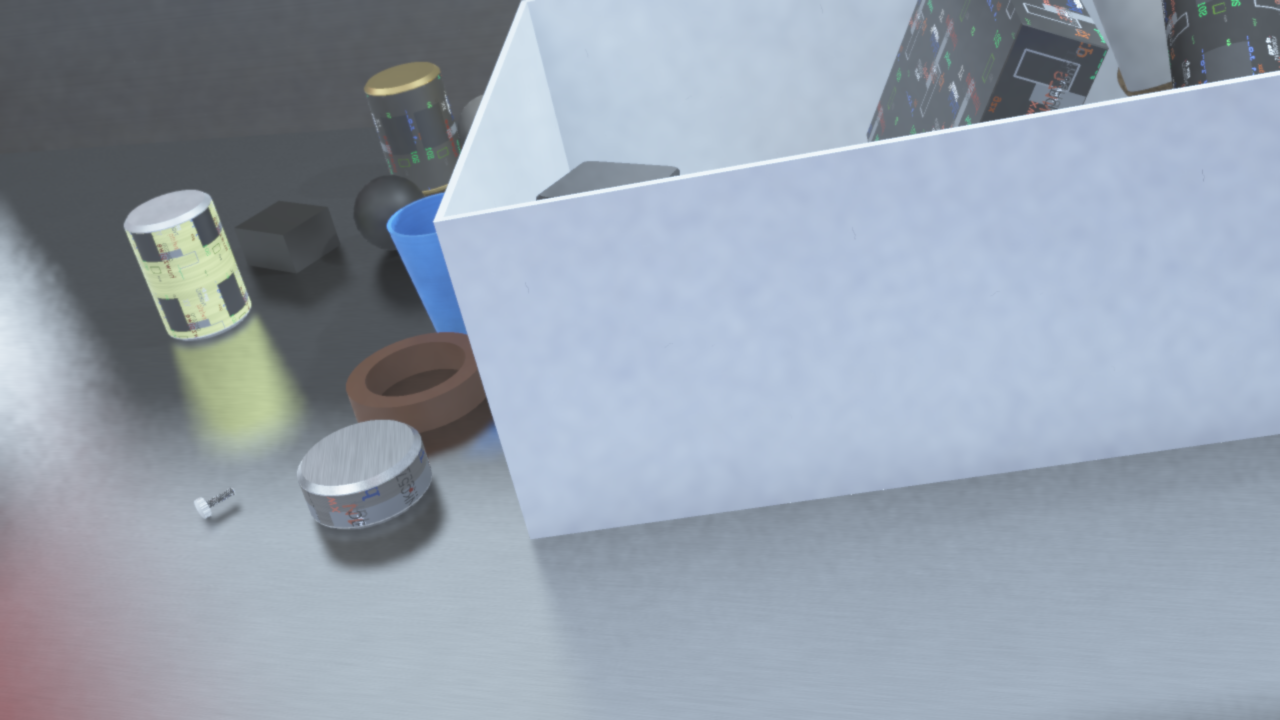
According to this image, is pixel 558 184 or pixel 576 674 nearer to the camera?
pixel 576 674

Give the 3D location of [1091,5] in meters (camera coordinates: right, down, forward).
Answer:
(0.341, -0.268, 1.179)

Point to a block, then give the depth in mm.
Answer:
[287, 236], 1391 mm

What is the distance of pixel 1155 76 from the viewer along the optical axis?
1064 mm

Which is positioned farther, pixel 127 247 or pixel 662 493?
pixel 127 247

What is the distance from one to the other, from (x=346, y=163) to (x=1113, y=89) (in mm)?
792

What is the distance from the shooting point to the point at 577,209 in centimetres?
85.3

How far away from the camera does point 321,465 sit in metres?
1.03

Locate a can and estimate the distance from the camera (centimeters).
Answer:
(188, 265), 129.0 centimeters

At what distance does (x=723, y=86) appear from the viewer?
122.7 centimetres

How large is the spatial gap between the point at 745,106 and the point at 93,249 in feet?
2.36

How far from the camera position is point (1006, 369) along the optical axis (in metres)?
0.89

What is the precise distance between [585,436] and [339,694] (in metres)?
0.20

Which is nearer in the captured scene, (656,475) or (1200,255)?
(1200,255)

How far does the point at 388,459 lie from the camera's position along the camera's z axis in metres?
1.02

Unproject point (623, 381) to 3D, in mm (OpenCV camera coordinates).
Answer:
(-10, 12, 907)

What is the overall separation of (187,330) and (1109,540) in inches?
31.49

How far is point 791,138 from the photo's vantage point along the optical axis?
4.089ft

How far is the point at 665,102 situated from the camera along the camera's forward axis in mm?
1237
